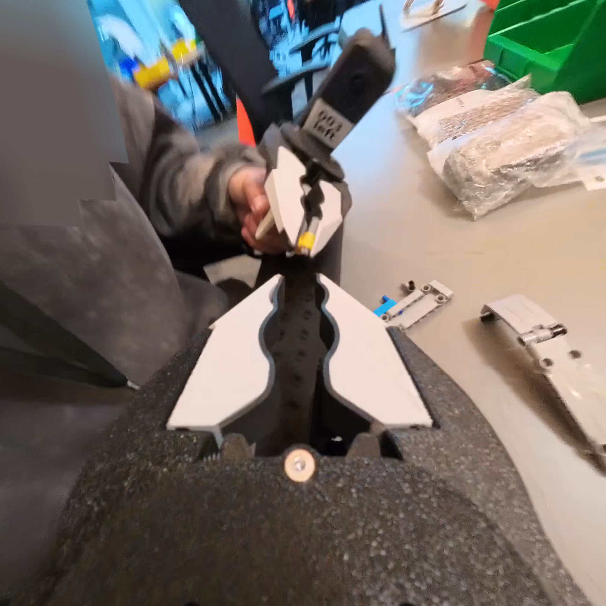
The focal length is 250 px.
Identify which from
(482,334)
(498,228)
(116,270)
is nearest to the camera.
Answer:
(482,334)

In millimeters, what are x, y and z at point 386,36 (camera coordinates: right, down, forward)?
(252, -808, 771)

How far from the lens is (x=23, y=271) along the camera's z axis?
0.157m

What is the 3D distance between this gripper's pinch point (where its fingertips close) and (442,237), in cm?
19.9

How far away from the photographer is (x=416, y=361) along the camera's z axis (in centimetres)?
8.0

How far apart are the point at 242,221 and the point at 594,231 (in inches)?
13.18

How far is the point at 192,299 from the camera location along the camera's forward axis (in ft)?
1.105

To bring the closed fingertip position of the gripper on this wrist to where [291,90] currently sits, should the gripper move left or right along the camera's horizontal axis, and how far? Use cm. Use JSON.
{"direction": "left", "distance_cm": 3.8}

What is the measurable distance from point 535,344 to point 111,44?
15.448 feet

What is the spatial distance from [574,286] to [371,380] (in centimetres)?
23.5

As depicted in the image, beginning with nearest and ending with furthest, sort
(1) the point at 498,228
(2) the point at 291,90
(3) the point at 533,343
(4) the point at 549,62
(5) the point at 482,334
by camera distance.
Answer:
1. (3) the point at 533,343
2. (5) the point at 482,334
3. (1) the point at 498,228
4. (4) the point at 549,62
5. (2) the point at 291,90

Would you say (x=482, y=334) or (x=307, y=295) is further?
(x=307, y=295)

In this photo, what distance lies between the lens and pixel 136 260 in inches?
9.73

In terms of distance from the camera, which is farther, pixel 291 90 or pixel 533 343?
pixel 291 90

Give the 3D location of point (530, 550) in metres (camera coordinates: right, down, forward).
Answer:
(0.039, 0.043, 0.044)

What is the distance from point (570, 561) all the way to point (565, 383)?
0.286 feet

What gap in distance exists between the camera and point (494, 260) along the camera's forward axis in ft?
0.775

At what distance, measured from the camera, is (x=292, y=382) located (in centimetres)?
20.9

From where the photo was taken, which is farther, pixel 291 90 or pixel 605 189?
pixel 291 90

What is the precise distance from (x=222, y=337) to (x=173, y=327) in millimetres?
206

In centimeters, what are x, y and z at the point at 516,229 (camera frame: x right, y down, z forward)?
(20.8, -7.2, 24.8)

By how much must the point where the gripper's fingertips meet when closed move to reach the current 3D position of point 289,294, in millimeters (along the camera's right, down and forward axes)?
(-13, 6, 114)

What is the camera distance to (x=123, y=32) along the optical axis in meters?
2.954

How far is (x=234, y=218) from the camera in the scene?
0.310 meters

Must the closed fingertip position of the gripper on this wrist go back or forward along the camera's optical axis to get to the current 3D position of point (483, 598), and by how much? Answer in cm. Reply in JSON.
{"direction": "back", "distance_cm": 11.5}

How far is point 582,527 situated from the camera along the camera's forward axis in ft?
0.429

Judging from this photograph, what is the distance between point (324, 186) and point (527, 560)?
222mm
